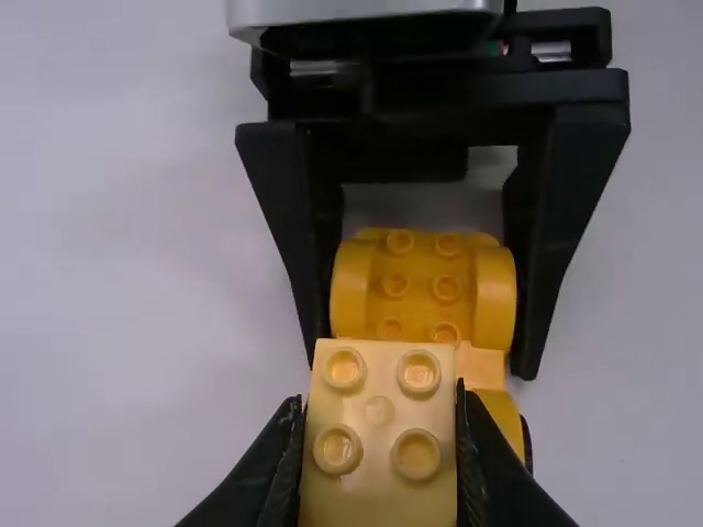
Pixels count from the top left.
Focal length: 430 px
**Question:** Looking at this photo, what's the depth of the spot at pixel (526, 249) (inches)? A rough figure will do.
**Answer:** 5

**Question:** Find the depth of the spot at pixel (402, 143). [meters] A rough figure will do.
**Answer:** 0.15

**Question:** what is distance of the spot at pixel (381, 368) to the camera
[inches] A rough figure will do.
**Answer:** 4

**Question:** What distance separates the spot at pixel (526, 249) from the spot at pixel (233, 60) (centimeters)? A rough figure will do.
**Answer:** 19

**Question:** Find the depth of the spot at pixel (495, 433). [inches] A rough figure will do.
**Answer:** 3

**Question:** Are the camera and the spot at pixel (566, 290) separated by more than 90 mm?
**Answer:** Yes

